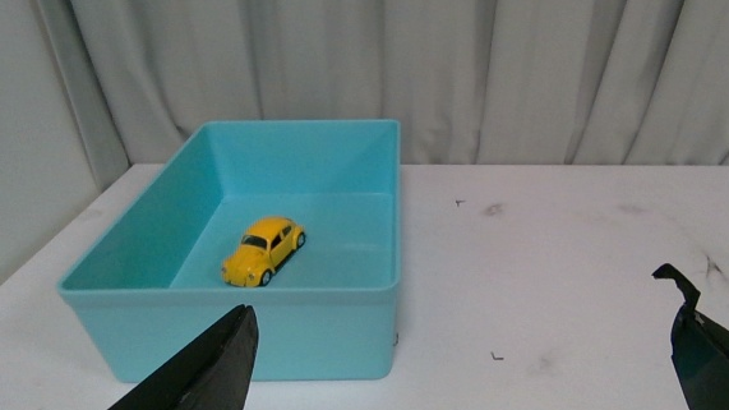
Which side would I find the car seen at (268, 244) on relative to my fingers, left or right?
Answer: left
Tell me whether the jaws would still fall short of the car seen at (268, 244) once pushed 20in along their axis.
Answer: no
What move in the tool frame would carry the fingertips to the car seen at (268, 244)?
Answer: left by 5.6in; down by 8.3in; forward by 12.8in
